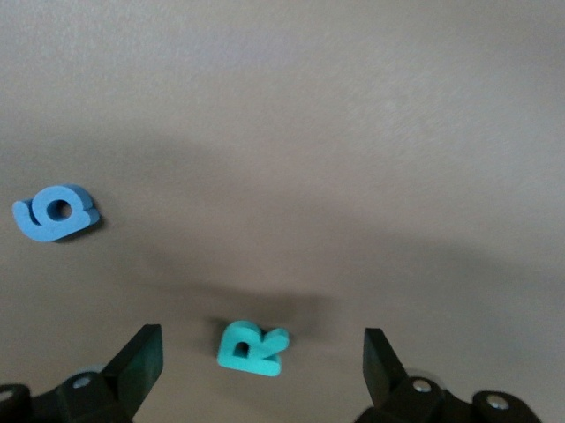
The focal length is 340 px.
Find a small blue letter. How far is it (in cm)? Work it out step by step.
Position in the image: (40, 220)
Opposite edges: (20, 229), (89, 196)
Span in the image = sqrt((89 - 20)**2 + (229 - 196)**2) = 76 px
Actual span ~ 3.5 cm
Depth = focal length * actual span / span in the image = 340 * 3.5 / 76 = 15.7 cm
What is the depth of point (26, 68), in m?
0.152
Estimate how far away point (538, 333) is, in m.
0.194
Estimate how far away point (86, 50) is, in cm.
15.1
